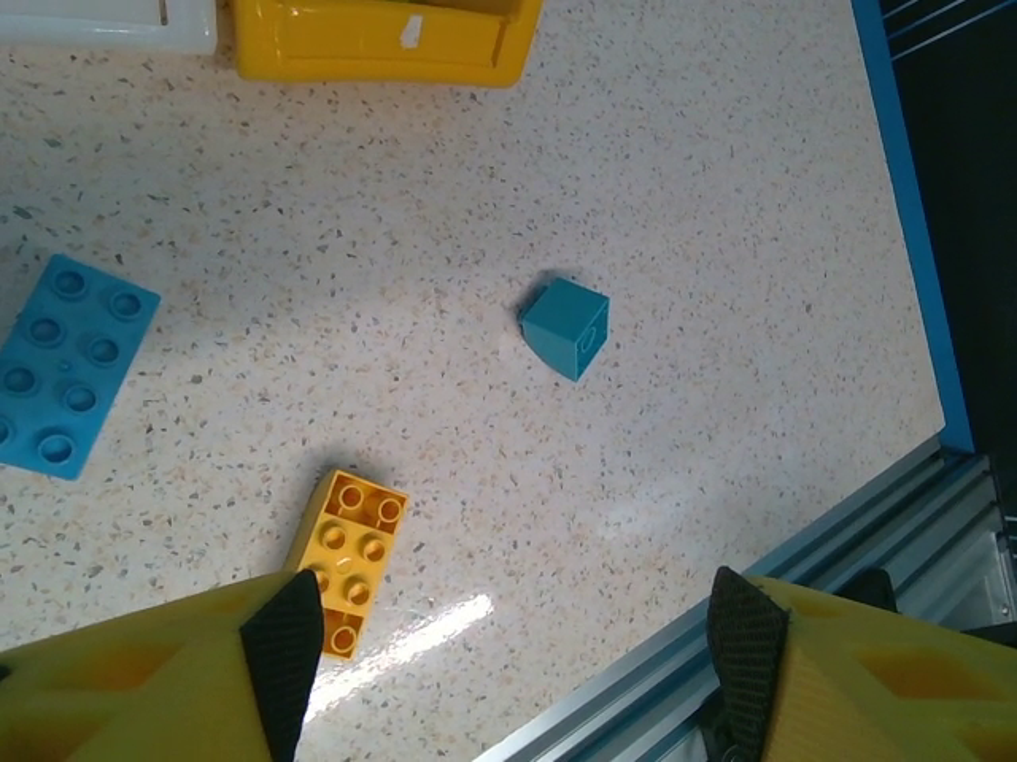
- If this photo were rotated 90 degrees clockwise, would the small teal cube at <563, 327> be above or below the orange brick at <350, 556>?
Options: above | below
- below
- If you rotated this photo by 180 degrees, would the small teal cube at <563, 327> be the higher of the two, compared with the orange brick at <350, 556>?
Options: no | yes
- no
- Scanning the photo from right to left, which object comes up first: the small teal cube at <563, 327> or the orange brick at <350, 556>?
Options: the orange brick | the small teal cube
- the small teal cube
